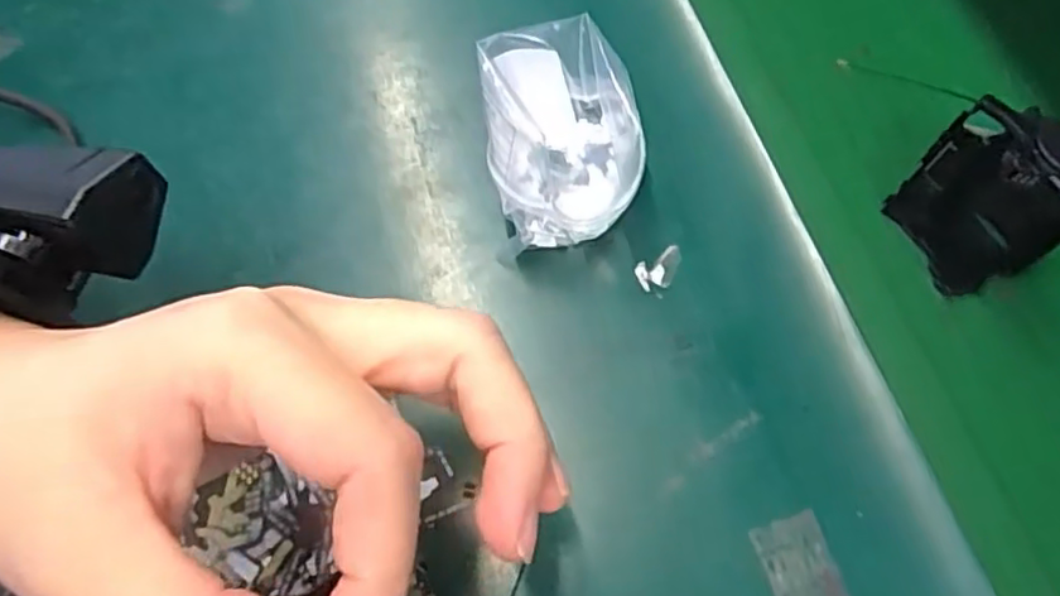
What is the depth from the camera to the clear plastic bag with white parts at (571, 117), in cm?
28.0
